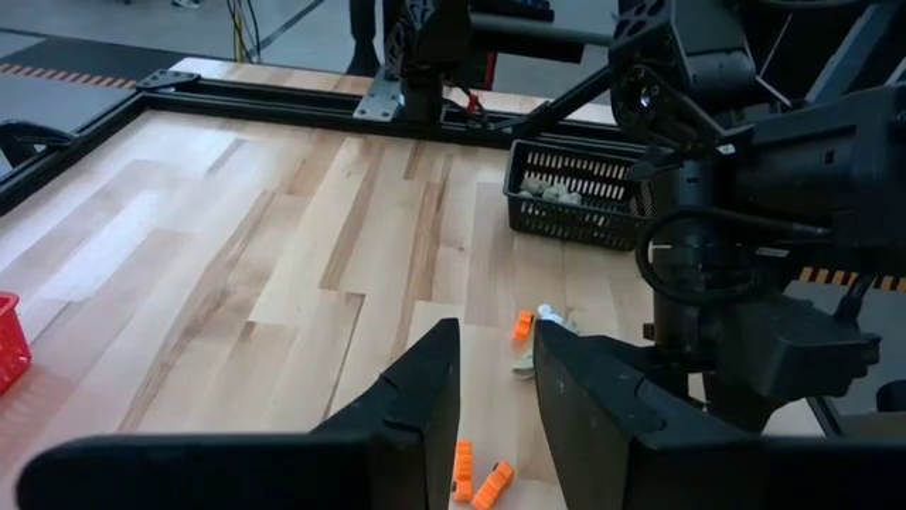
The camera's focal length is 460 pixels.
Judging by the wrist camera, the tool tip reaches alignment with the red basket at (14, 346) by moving down.
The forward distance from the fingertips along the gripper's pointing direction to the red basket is 6.6 inches.
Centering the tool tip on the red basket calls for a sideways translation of 12.1 inches to the left.
